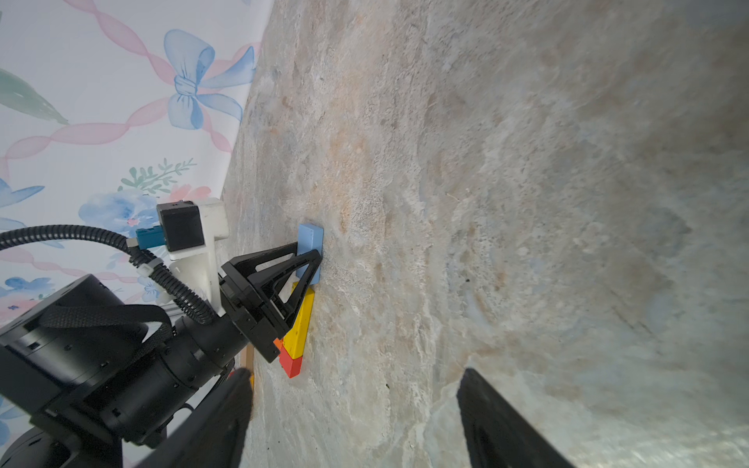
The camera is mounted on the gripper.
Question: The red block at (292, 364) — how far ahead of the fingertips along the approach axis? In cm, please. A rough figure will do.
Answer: 17 centimetres from the fingertips.

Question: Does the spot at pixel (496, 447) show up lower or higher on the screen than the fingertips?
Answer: In the picture, the spot at pixel (496, 447) appears lower than the fingertips.

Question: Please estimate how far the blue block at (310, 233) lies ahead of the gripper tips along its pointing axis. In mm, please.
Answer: 207 millimetres in the pointing direction.

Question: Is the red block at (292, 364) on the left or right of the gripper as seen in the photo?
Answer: Left, no doubt.

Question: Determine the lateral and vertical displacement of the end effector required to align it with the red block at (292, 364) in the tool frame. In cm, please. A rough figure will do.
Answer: To center the red block at (292, 364) on the tool axis, the gripper moves 9 centimetres to the left and 20 centimetres down.

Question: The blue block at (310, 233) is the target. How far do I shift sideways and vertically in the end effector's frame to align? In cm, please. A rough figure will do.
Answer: The gripper should go 6 centimetres to the left and 5 centimetres down.

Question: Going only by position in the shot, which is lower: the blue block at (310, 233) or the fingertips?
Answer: The fingertips are lower in the shot.

